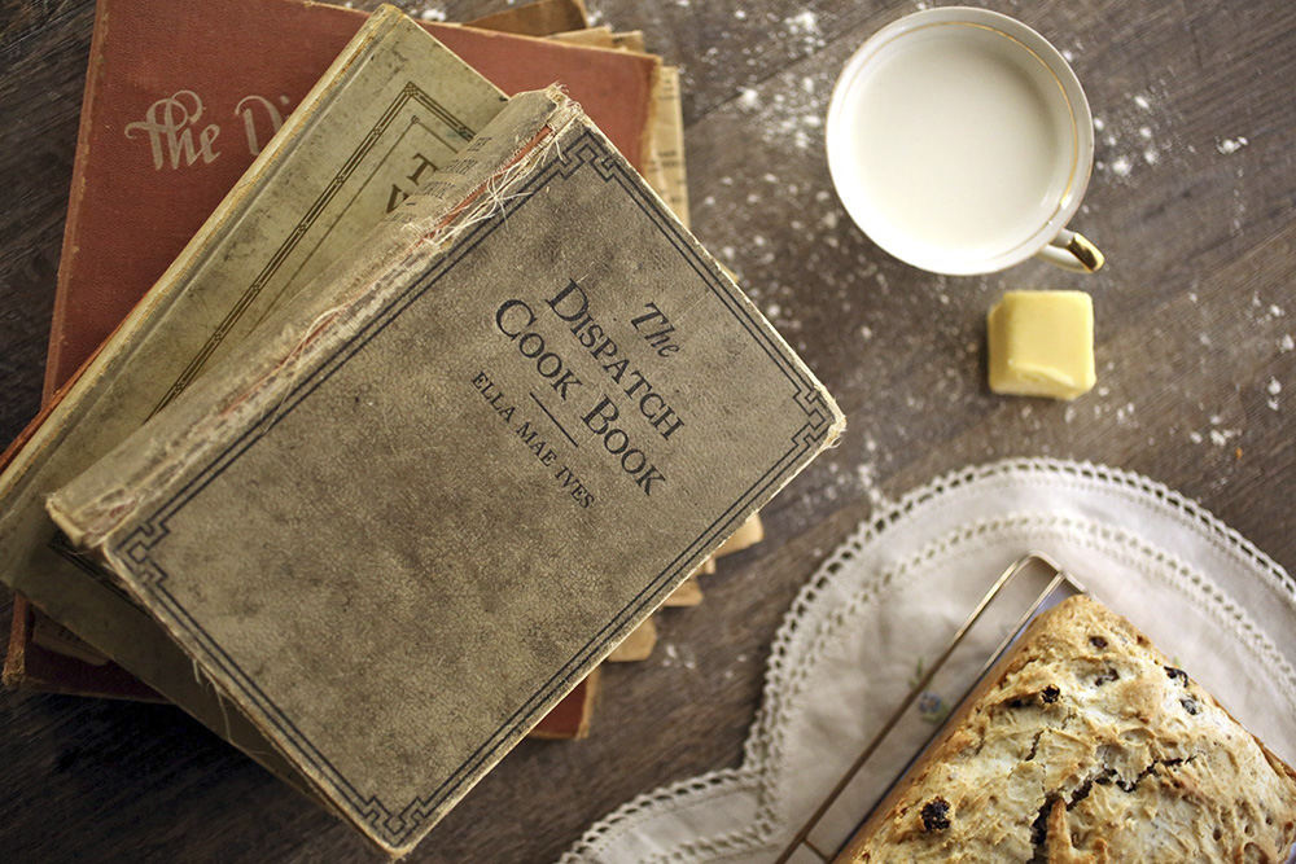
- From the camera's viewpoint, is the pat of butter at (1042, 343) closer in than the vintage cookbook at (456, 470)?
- No
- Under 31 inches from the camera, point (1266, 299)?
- Yes
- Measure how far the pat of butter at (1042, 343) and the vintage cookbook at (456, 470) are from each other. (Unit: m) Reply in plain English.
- The segment joining the pat of butter at (1042, 343) and the vintage cookbook at (456, 470) has a length of 0.249 meters.
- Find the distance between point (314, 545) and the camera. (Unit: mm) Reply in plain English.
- Looking through the camera, point (314, 545) is about 354 millimeters away.
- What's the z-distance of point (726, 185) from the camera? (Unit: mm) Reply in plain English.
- Point (726, 185) has a depth from the camera of 499 millimeters.
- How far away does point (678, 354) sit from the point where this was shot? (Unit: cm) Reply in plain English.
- The range from the camera to point (678, 354) is 37.3 centimeters.
